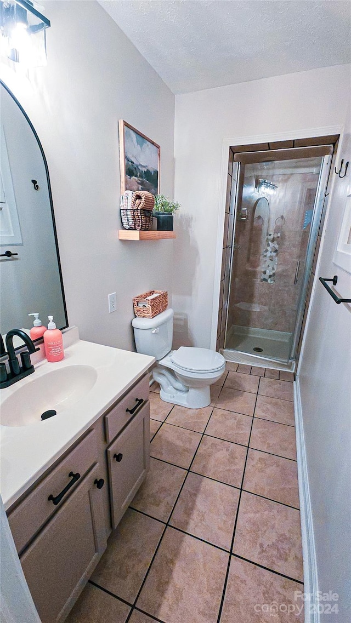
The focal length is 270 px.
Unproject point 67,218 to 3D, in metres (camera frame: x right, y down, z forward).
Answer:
(-0.52, -0.44, 1.29)

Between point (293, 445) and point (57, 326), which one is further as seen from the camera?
point (293, 445)

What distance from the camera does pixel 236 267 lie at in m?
3.04

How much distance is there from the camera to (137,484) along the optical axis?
133 centimetres

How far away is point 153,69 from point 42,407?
7.34ft

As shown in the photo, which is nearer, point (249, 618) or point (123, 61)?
point (249, 618)

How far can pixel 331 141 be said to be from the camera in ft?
6.60

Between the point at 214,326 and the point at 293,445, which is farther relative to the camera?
the point at 214,326

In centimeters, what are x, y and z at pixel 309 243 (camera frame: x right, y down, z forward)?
(121, -61, 243)

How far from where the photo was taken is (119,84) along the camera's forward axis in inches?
60.5

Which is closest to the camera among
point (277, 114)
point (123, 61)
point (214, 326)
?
point (123, 61)

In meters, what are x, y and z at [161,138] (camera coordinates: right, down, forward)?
(-0.11, -1.36, 2.11)

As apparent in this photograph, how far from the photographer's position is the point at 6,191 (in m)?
1.01

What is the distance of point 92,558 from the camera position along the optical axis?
1016 mm

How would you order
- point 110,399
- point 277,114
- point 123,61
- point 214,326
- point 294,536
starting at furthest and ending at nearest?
point 214,326 → point 277,114 → point 123,61 → point 294,536 → point 110,399

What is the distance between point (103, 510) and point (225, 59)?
2594 mm

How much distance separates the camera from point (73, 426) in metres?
0.83

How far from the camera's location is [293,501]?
1.43 m

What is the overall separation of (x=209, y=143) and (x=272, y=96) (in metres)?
0.54

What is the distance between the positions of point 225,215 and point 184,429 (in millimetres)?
1806

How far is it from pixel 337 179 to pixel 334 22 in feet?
2.76

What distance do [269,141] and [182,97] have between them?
82cm

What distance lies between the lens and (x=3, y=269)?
3.36 ft
